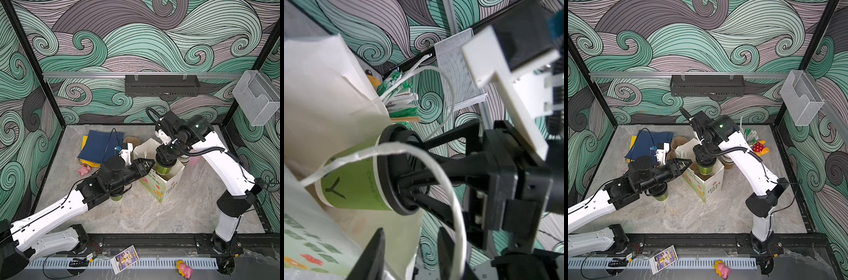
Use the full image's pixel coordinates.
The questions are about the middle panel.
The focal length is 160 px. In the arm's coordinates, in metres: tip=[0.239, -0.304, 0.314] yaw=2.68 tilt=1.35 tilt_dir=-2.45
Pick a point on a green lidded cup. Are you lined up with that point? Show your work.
Green lidded cup: pixel (353, 186)
Where the gripper would land, going straight down: (338, 242)
Gap right in the picture ≈ 0.010 m
Gap up in the picture ≈ 0.046 m
Picture right, in the arm's axes = (cos(yaw), sin(yaw)) = (cos(2.68), sin(2.68)) = (-0.895, 0.445)
Picture up, in the arm's axes = (-sin(yaw), cos(yaw)) = (-0.445, -0.895)
Move = gap right × picture right + gap up × picture up = 0.010 × (-0.895, 0.445) + 0.046 × (-0.445, -0.895) = (-0.029, -0.037) m
Goal = tip + move = (0.239, -0.304) + (-0.029, -0.037) = (0.210, -0.341) m
Distance to move = √((-0.029)² + (-0.037)²) = 0.047 m
Lined up (within 0.02 m)? 0.047 ≥ 0.02, so no
